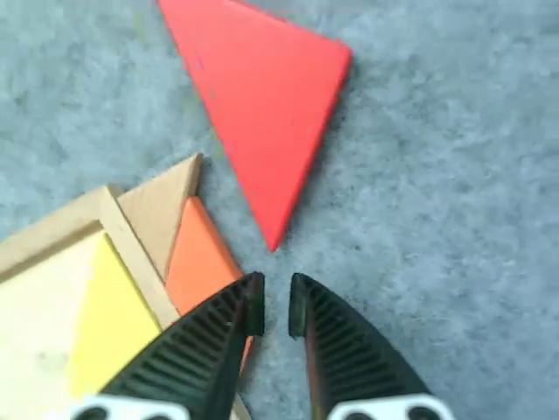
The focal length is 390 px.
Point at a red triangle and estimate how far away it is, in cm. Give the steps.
Pixel: (263, 97)
Edges: (213, 126), (350, 64)
Size in pixels = √((350 - 213)² + (126 - 64)²) = 150 px
Real size ≈ 4.7 cm
Distance from the camera = focal length × real size / size in pixels = 390 × 4.7 / 150 = 12.2 cm
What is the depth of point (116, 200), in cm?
14.2
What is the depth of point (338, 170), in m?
0.132
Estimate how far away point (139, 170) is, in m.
0.146
